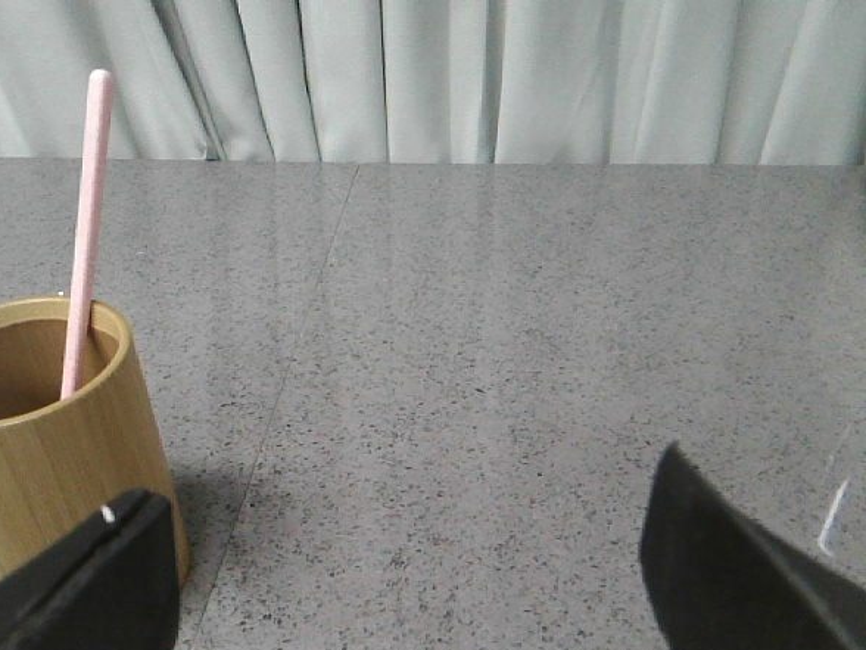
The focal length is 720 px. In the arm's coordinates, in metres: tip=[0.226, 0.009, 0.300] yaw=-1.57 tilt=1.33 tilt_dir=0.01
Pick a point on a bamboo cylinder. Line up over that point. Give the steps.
Bamboo cylinder: at (22, 463)
Going straight down, the gripper lands: below the picture
Offset right in the picture ≈ -0.132 m
Offset up in the picture ≈ 0.102 m
Picture right, in the arm's axes = (cos(yaw), sin(yaw)) = (cos(-1.57), sin(-1.57)) = (0.001, -1.000)
Picture up, in the arm's axes = (-sin(yaw), cos(yaw)) = (1.000, 0.001)
Move = offset right × picture right + offset up × picture up = -0.132 × (0.001, -1.000) + 0.102 × (1.000, 0.001) = (0.102, 0.132) m
Target = tip + move = (0.226, 0.009) + (0.102, 0.132) = (0.328, 0.141) m
Distance to move = √(0.102² + 0.132²) = 0.167 m
Lined up to begin with (within 0.02 m)? 0.167 ≥ 0.02, so no
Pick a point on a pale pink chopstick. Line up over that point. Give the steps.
Pale pink chopstick: at (102, 81)
Going straight down, the gripper lands: below the picture
Offset right in the picture ≈ -0.101 m
Offset up in the picture ≈ 0.181 m
Picture right, in the arm's axes = (cos(yaw), sin(yaw)) = (cos(-1.57), sin(-1.57)) = (0.001, -1.000)
Picture up, in the arm's axes = (-sin(yaw), cos(yaw)) = (1.000, 0.001)
Move = offset right × picture right + offset up × picture up = -0.101 × (0.001, -1.000) + 0.181 × (1.000, 0.001) = (0.181, 0.101) m
Target = tip + move = (0.226, 0.009) + (0.181, 0.101) = (0.407, 0.110) m
Distance to move = √(0.181² + 0.101²) = 0.207 m
Lined up to begin with (within 0.02 m)? 0.207 ≥ 0.02, so no
